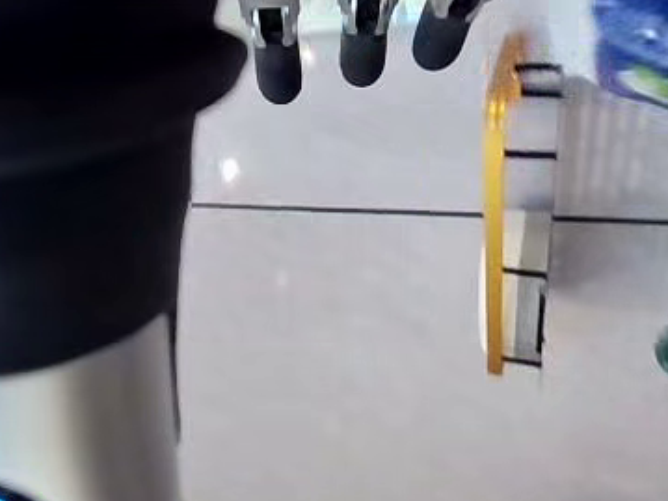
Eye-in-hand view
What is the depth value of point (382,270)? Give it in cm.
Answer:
65.9 cm
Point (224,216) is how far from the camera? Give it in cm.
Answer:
69.1 cm
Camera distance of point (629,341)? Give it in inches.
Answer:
24.1 in
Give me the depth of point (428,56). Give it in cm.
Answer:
19.1 cm
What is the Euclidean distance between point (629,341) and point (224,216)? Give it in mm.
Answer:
469 mm
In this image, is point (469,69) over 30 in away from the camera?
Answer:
nope
